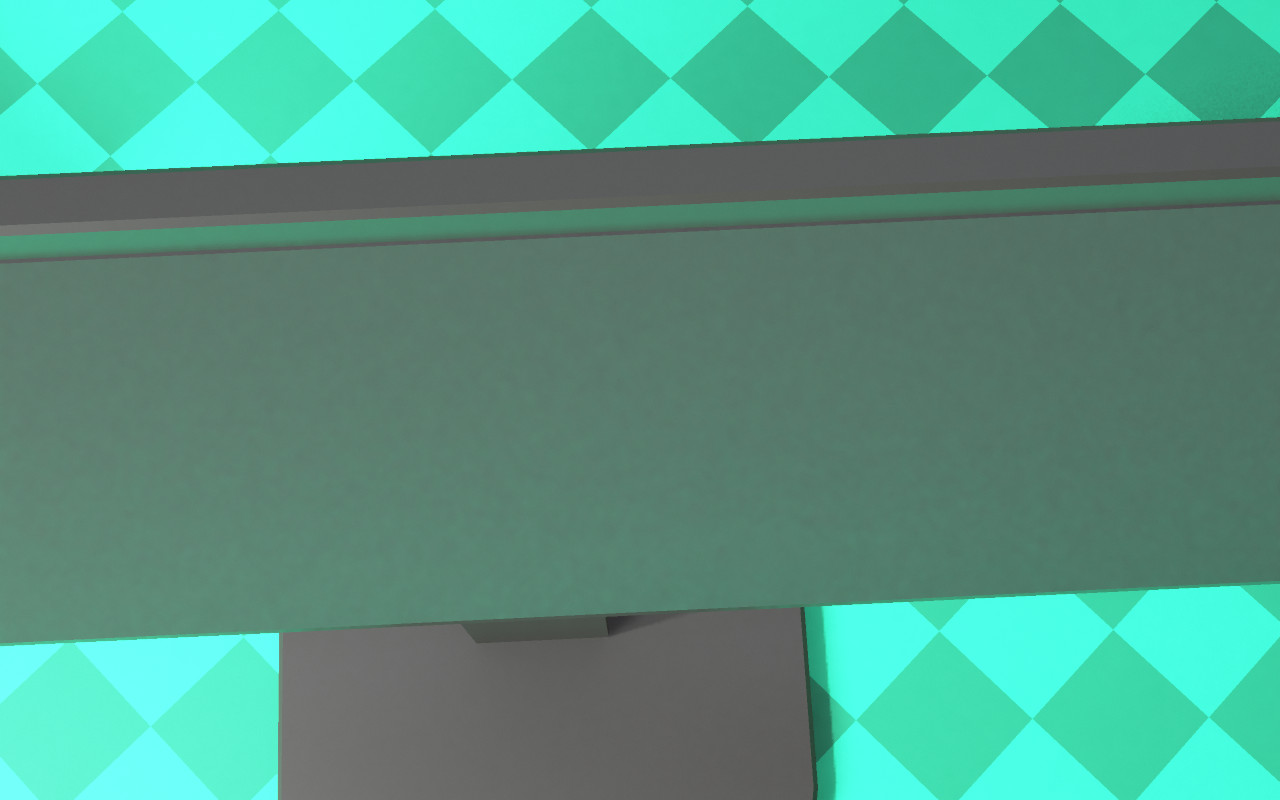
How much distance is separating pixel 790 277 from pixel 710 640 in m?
0.467

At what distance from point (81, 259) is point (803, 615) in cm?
50.7

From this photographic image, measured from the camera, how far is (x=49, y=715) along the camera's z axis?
2.240 ft

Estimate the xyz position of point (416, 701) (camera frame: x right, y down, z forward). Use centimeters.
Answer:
(-9.2, 12.4, 67.4)

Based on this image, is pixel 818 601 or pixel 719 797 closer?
pixel 818 601

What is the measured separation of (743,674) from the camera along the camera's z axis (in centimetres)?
67.6

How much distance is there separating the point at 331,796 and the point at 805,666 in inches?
7.90

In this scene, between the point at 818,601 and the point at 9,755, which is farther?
the point at 9,755

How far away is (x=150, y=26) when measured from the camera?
767 millimetres

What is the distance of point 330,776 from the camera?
66.6cm

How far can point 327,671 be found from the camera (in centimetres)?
67.7

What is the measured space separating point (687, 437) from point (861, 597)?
23.6cm

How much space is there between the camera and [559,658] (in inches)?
26.71

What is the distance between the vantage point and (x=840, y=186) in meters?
0.201

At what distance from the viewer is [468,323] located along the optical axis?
24.1 cm

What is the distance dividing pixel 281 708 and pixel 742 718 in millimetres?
190

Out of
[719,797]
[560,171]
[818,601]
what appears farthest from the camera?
[719,797]

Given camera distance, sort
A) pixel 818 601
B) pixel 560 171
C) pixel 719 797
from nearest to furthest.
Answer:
pixel 560 171
pixel 818 601
pixel 719 797

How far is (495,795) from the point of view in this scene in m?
0.664

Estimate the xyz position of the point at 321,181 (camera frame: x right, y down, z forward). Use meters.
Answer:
(-0.039, -0.027, 0.201)

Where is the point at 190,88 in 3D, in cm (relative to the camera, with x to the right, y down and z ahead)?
(-20.8, -14.4, 75.8)

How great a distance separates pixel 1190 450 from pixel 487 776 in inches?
15.46
